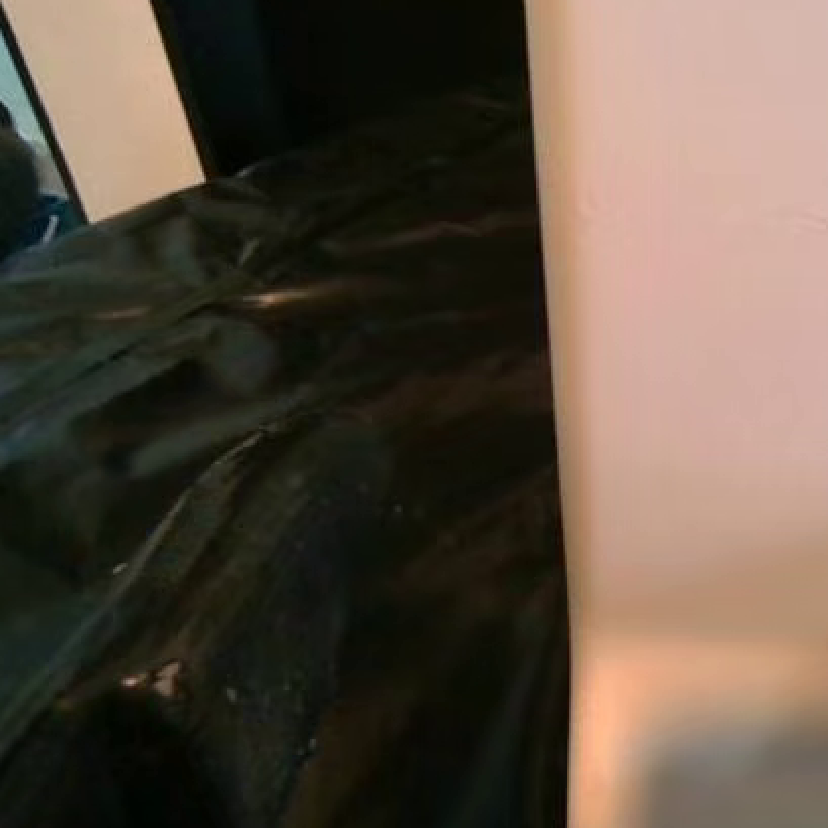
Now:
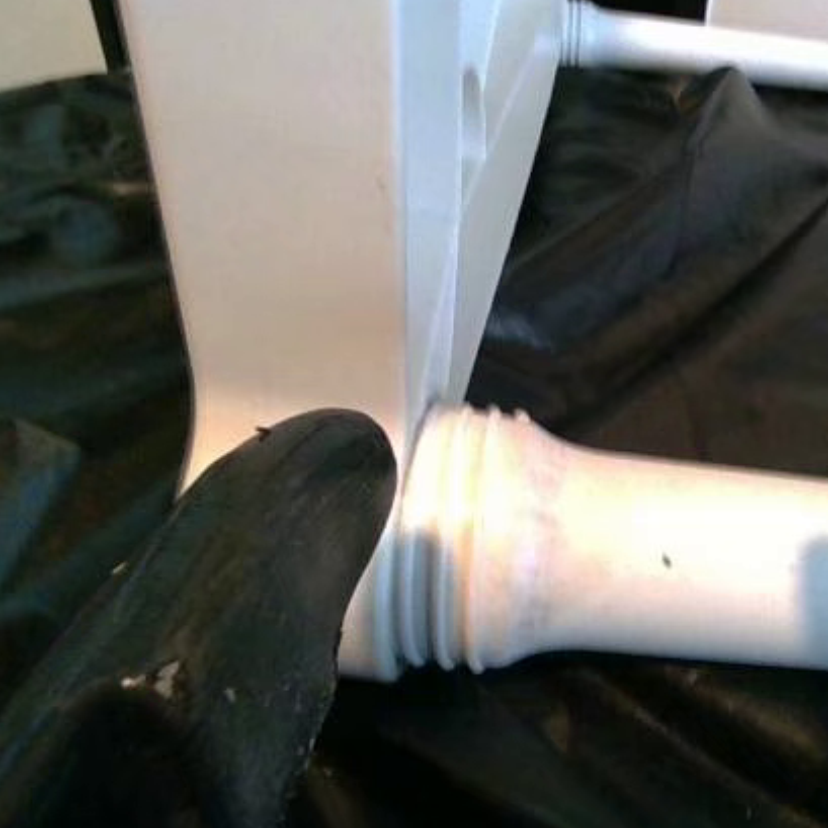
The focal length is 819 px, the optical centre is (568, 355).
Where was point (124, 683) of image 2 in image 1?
on the gripper
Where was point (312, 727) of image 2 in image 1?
on the gripper
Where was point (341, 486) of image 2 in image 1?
on the gripper
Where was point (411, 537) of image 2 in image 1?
out of view
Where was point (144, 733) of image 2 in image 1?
on the gripper
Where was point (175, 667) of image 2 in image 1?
on the gripper
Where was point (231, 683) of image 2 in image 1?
on the gripper
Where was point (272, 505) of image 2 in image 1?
on the gripper
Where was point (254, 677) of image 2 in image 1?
on the gripper
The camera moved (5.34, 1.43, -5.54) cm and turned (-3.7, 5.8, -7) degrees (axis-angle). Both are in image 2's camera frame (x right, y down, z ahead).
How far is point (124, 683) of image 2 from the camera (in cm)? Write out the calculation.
Match in image 1: it moves with the camera, so can't triangulate
Depth by eye ≈ 5.7 cm
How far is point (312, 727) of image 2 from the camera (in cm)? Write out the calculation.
Match in image 1: it moves with the camera, so can't triangulate
Depth by eye ≈ 7.8 cm
